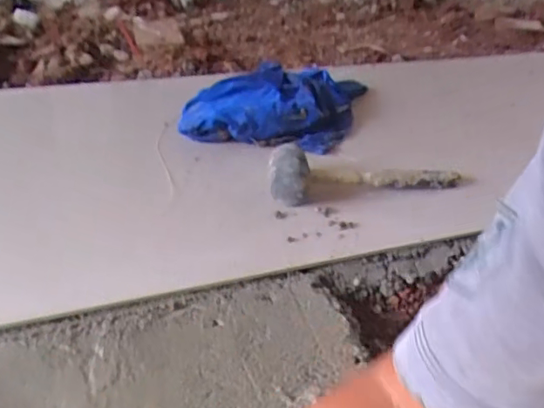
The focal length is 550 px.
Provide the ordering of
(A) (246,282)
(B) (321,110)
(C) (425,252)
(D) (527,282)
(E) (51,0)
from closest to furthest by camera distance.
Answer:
1. (D) (527,282)
2. (A) (246,282)
3. (C) (425,252)
4. (B) (321,110)
5. (E) (51,0)

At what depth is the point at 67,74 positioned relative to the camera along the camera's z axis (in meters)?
1.183

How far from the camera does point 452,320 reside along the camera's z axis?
0.240 m

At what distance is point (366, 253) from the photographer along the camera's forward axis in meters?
0.717

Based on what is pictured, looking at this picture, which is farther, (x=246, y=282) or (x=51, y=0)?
(x=51, y=0)

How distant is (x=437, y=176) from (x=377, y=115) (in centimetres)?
24.9

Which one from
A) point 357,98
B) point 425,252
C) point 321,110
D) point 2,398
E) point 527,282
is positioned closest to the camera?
point 527,282

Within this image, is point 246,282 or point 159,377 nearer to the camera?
point 159,377

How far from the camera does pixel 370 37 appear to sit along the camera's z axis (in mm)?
1504

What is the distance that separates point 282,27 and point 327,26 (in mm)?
147

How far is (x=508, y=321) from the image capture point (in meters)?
0.211

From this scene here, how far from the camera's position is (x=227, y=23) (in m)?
1.546

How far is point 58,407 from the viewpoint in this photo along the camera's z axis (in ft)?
1.682

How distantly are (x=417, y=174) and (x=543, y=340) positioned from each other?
2.112ft

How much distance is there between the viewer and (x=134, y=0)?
4.843ft

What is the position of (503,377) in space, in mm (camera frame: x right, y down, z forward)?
(89, 67, 212)

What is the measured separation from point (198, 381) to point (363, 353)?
0.569 ft

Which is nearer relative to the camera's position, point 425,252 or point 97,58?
point 425,252

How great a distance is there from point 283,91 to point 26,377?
604 mm

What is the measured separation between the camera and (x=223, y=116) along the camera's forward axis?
878mm

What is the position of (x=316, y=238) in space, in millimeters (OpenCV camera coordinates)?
(58, 45, 723)

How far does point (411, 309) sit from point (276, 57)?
32.02 inches

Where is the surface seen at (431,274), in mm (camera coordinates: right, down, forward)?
(208, 91, 715)
